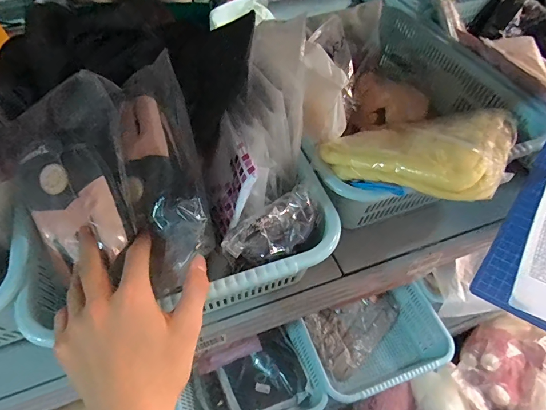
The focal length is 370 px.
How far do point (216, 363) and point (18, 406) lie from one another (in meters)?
0.480

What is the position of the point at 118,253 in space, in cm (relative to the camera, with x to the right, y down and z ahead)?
(-14.3, 4.5, 34.1)

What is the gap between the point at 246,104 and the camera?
42.2 cm

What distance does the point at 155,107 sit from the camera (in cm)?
40.6

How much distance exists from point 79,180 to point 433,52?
0.559 metres

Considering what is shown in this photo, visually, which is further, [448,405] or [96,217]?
[448,405]

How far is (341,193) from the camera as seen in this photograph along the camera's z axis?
41.4 centimetres

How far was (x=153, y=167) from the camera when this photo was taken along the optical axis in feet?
1.273

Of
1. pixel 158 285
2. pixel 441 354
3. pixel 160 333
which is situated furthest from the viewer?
pixel 441 354

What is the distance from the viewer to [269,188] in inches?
15.90

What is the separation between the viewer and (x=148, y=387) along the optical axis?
271mm

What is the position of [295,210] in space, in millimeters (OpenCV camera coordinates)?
(23, 5, 373)

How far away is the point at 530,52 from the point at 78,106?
58.0cm

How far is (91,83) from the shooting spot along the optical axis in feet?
1.248

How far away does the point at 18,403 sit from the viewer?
41.2 centimetres

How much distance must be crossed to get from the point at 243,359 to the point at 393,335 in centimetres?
37.4

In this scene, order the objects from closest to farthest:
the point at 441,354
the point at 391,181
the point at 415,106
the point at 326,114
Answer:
the point at 391,181, the point at 326,114, the point at 415,106, the point at 441,354

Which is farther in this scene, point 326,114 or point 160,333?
point 326,114

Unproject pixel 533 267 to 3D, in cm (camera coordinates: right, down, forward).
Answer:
(23.4, 5.6, 33.2)

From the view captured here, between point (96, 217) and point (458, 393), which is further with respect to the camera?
point (458, 393)

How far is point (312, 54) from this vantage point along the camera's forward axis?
0.447 m

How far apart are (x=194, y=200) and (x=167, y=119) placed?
106 millimetres

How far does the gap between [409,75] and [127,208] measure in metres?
0.501
